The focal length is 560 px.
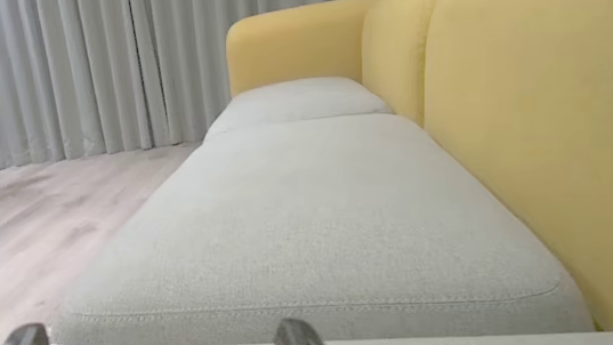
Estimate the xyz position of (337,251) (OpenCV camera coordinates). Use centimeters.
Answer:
(3.3, 8.5, 63.4)

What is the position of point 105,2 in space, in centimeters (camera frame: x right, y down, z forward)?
(-121.9, -104.9, 353.1)

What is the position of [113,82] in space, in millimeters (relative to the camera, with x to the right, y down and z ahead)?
(-1218, -593, 3621)

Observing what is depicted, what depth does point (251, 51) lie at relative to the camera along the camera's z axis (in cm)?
287.4

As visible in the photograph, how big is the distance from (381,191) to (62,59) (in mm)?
3285

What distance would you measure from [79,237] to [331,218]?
4.951 ft

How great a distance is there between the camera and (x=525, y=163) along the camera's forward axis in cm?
88.3

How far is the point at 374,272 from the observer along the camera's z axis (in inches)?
23.59

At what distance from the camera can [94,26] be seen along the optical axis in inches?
139.91

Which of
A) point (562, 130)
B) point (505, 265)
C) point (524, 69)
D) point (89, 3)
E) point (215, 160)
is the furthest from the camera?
point (89, 3)

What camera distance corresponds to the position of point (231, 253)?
649 mm

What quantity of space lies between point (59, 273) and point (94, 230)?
41.7 cm

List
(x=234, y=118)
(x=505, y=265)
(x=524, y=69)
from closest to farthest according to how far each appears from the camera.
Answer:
(x=505, y=265), (x=524, y=69), (x=234, y=118)

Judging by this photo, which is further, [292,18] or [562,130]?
[292,18]

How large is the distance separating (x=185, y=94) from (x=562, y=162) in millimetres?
3114

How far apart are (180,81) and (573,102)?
3.129m

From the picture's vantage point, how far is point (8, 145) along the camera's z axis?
3.655m

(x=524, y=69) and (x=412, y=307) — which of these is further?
(x=524, y=69)

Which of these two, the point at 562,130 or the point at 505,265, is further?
the point at 562,130

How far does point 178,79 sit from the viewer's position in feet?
11.953

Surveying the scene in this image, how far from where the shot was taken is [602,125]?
2.236ft

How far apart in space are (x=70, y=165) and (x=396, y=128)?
2.685 meters

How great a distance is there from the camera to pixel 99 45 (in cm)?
357.5
